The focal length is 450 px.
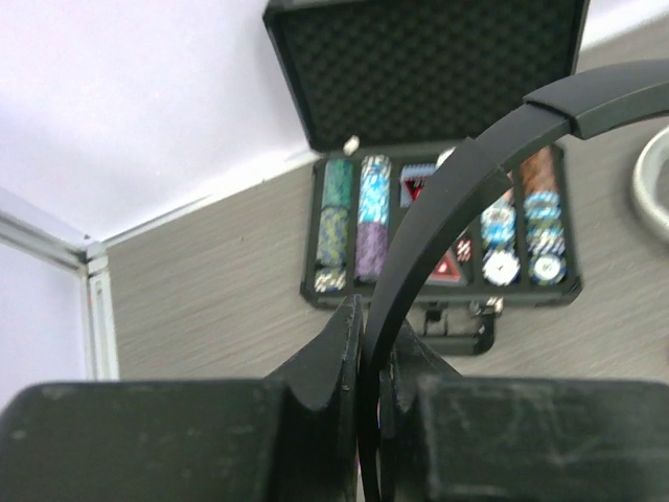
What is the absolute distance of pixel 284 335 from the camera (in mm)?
610

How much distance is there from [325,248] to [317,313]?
9.5 cm

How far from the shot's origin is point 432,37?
0.489m

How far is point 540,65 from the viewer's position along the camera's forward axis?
19.53 inches

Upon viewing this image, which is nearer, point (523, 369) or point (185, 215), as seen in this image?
point (523, 369)

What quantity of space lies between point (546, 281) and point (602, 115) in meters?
0.471

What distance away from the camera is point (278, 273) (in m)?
0.647

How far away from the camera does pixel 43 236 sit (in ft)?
2.354

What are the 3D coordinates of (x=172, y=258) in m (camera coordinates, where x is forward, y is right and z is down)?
(0.707, -0.242, 0.012)

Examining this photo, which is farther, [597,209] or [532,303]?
[597,209]

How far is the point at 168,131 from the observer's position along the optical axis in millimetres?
619

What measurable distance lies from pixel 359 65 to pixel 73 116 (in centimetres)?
34.5

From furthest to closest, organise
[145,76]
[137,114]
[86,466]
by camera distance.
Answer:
[137,114]
[145,76]
[86,466]

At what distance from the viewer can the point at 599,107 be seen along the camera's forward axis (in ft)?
0.230

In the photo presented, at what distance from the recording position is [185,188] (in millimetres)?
723

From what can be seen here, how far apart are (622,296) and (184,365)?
0.571 metres

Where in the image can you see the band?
[477,178]

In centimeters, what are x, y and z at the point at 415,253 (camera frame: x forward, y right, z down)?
(8.7, 1.6, 0.1)
